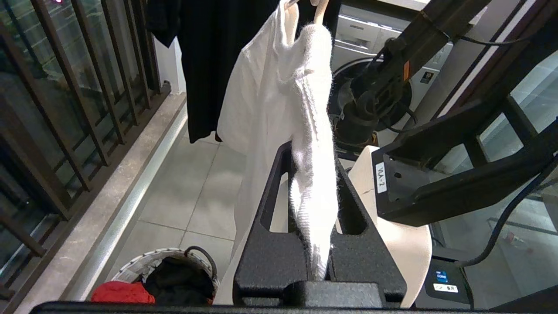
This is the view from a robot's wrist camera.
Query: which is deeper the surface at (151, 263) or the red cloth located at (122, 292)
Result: The surface at (151, 263)
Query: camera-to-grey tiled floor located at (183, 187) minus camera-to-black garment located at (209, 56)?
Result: 2.1 feet
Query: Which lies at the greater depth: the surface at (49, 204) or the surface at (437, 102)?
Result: The surface at (437, 102)
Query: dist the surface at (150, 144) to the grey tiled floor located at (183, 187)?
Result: 1.0 feet
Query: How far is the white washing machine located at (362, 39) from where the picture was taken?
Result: 4.3 feet
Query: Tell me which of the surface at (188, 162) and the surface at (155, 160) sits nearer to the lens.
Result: The surface at (155, 160)
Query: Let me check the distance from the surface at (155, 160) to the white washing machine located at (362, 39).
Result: 3.7 feet
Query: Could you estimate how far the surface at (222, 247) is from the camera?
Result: 4.3 feet
